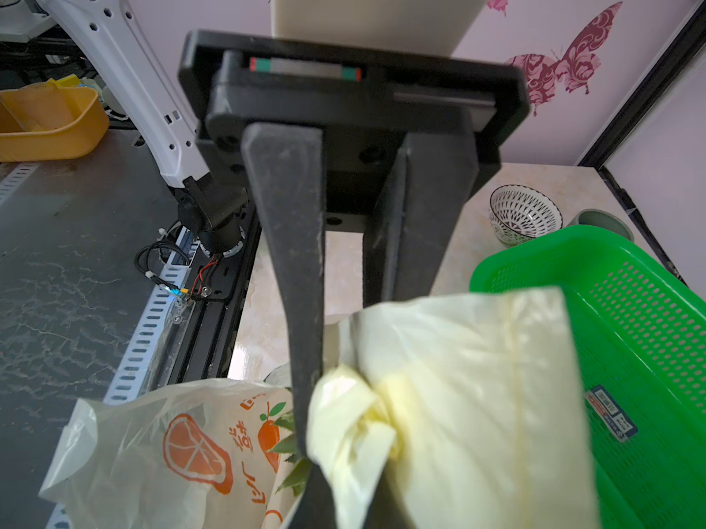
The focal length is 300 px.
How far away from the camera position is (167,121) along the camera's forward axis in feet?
1.005

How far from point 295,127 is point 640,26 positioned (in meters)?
0.748

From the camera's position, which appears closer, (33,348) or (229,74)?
(229,74)

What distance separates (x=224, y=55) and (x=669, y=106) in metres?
0.809

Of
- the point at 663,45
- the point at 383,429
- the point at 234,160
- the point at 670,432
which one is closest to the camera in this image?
the point at 383,429

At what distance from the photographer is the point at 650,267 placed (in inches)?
15.59

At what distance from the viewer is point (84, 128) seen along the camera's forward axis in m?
0.572

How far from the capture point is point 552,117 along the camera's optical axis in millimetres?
632

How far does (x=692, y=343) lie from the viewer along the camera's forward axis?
377 millimetres

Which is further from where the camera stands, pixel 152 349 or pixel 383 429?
pixel 152 349

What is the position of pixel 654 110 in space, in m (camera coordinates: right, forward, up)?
(0.580, 0.580, 0.277)

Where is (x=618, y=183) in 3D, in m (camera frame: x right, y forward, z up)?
(0.569, 0.648, 0.163)

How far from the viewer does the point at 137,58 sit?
268 millimetres

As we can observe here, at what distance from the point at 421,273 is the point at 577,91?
735 mm

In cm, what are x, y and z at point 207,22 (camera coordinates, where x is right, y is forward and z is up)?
(-26.8, 52.2, 41.5)

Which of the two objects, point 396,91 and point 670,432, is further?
point 670,432

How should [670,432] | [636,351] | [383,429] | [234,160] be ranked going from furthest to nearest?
[636,351], [670,432], [234,160], [383,429]

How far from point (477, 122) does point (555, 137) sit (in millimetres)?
755

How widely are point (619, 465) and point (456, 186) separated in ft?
1.507

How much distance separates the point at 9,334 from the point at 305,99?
569 mm

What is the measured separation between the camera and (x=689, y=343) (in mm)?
380

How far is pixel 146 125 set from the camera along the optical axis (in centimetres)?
30.2

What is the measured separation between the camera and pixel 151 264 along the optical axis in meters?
0.463
